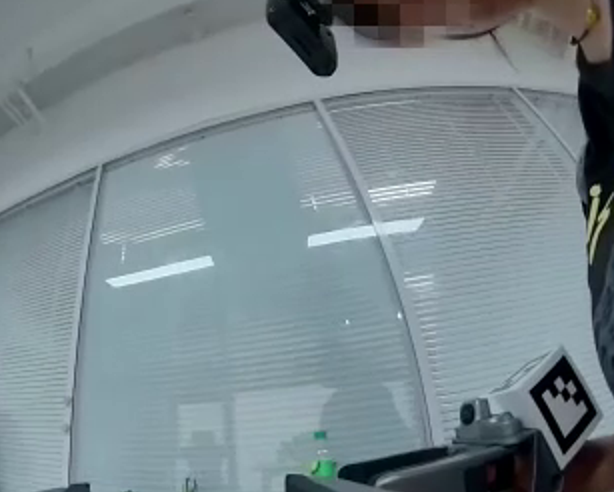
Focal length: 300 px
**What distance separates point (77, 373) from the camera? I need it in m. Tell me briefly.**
Point (77, 373) sits about 0.751 m away.

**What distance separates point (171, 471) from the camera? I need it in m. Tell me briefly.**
Point (171, 471) sits about 0.628 m away.

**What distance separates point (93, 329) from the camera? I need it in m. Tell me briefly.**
Point (93, 329) sits about 0.857 m away.

